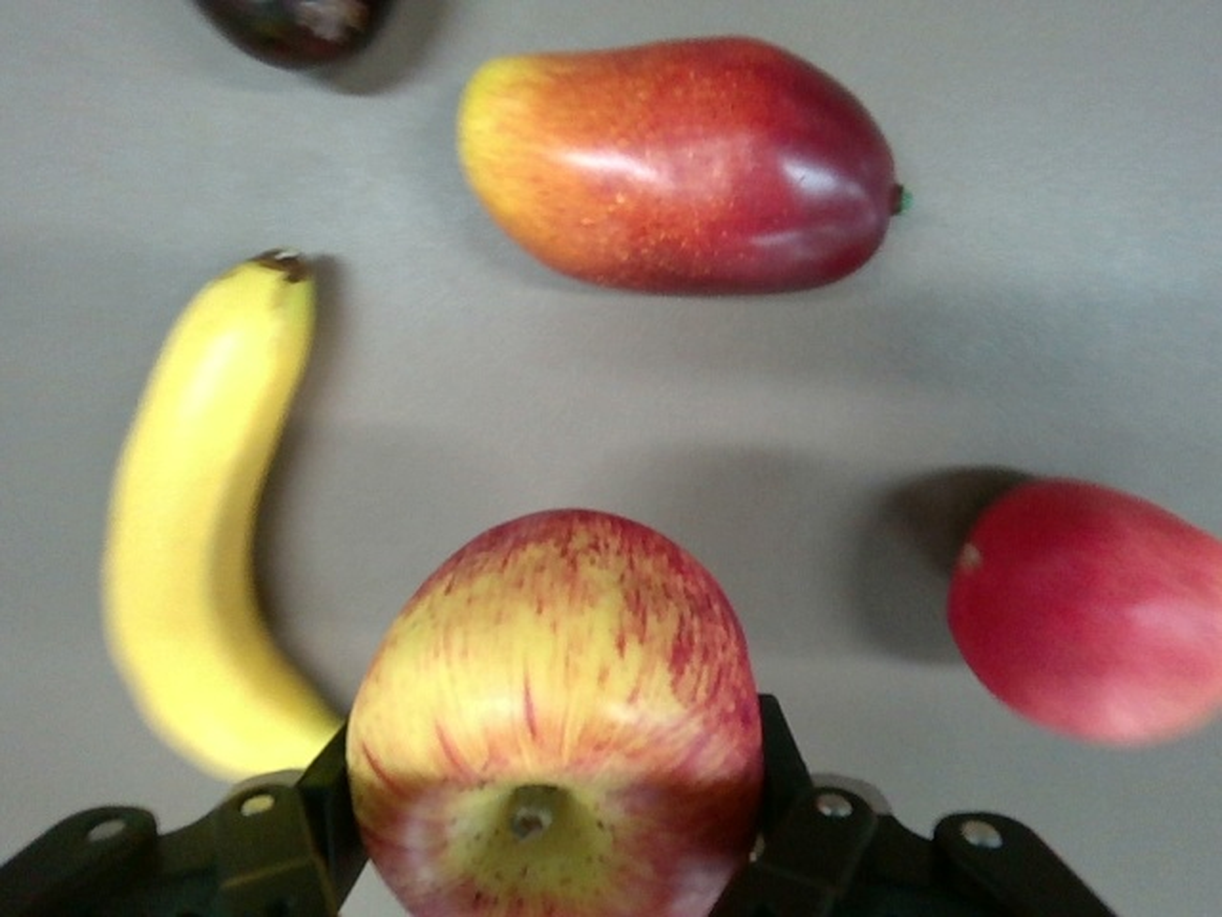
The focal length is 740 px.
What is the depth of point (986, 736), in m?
0.284
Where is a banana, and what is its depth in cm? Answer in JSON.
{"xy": [214, 686], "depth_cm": 25.0}
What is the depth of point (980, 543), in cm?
22.9
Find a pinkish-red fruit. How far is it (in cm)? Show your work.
Position in the image: (1083, 587)
Endpoints: (1085, 482), (1085, 738)
Size in pixels = 738 - 482 = 256 px
Real size ≈ 7.5 cm
Depth = focal length · real size / size in pixels = 740 · 7.5 / 256 = 21.7 cm
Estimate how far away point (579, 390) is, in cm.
25.4
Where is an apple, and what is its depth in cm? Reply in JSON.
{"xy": [558, 744], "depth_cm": 10.5}
